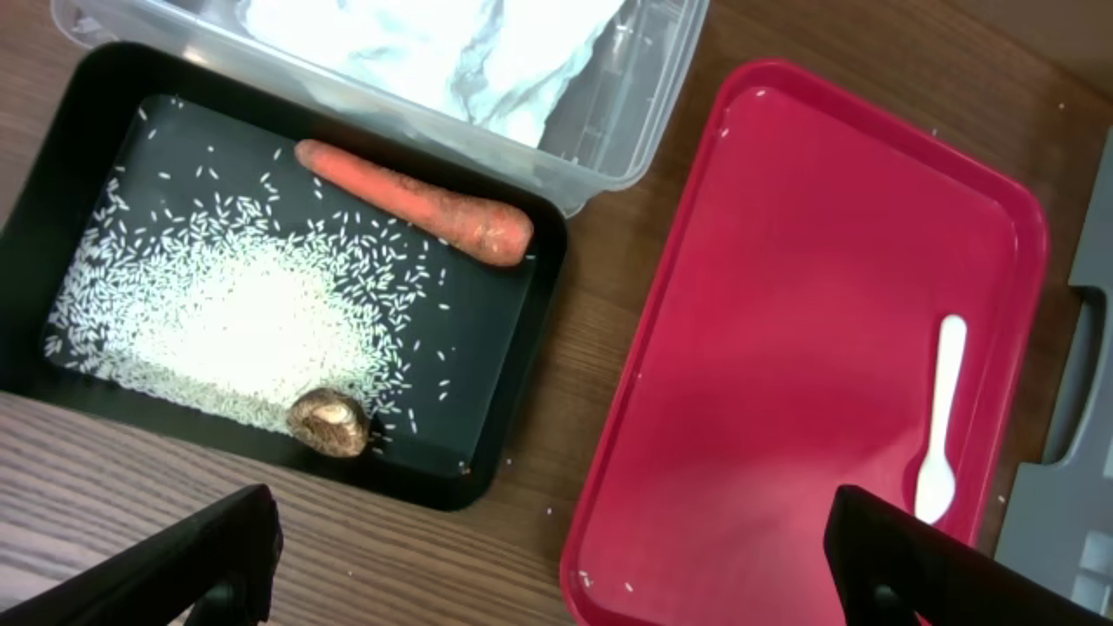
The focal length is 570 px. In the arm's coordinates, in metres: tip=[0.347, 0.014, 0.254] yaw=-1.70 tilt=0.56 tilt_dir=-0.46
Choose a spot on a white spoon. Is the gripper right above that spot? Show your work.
White spoon: at (936, 477)
Where the gripper would land: (467, 397)
Offset right in the picture: about 0.344 m
Offset up in the picture: about -0.059 m
Picture right, in the arm's axes = (cos(yaw), sin(yaw)) = (cos(-1.70), sin(-1.70)) = (-0.129, -0.992)
Picture up, in the arm's axes = (-sin(yaw), cos(yaw)) = (0.992, -0.129)
Move = offset right * picture right + offset up * picture up = 0.344 * (-0.129, -0.992) + (-0.059) * (0.992, -0.129) = (-0.103, -0.334) m
New position = tip + move = (0.347, 0.014) + (-0.103, -0.334) = (0.244, -0.320) m
Length of the move = sqrt((-0.103)^2 + (-0.334)^2) = 0.350 m
Lined up (within 0.02 m)? 0.350 >= 0.02, so no
